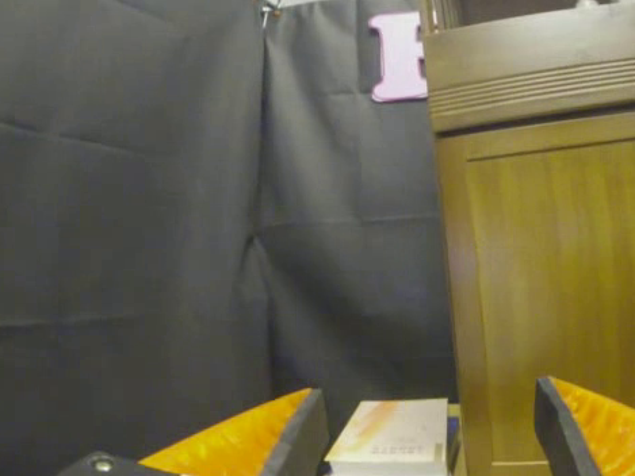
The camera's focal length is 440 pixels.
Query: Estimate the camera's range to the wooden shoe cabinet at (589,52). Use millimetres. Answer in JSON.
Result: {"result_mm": 388}
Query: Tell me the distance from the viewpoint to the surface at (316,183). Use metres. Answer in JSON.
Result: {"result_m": 1.260}
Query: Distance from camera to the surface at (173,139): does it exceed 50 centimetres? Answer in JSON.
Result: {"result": true}
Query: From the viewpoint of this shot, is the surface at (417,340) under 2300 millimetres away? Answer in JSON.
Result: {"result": true}
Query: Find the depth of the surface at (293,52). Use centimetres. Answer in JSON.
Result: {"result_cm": 136.5}
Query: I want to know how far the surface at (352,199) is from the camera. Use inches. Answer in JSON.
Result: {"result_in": 48.3}
